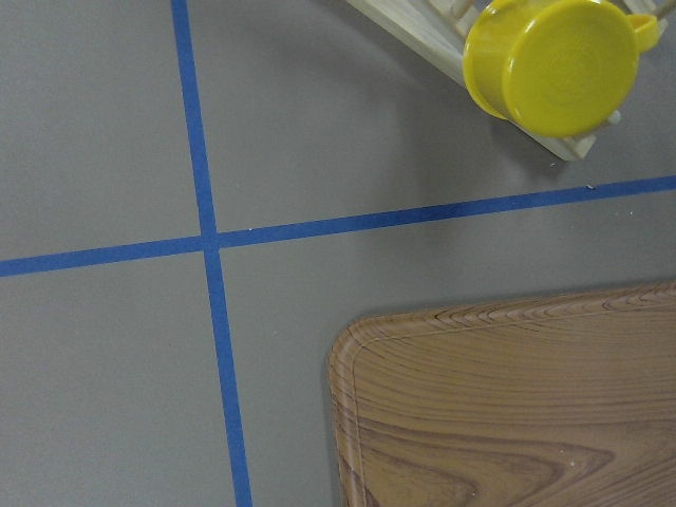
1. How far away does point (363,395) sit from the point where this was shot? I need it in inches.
12.1
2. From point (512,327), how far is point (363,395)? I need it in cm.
10.6
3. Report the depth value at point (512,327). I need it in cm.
32.0
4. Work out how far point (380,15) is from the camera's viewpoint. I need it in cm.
32.2
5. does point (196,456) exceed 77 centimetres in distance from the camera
Nope
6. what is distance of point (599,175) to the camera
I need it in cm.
34.6
